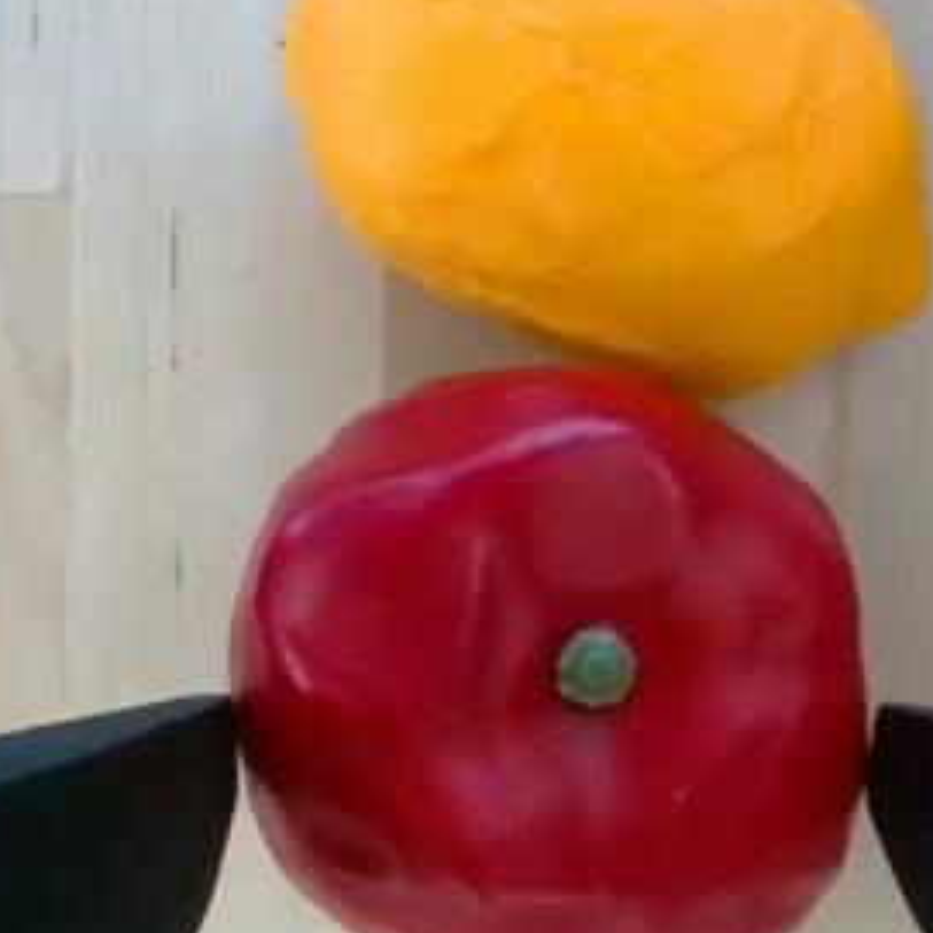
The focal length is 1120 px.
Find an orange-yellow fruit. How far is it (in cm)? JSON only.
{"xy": [607, 108], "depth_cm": 11.3}
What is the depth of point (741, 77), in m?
0.112
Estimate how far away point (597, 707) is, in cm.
9.7
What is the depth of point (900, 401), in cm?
14.6
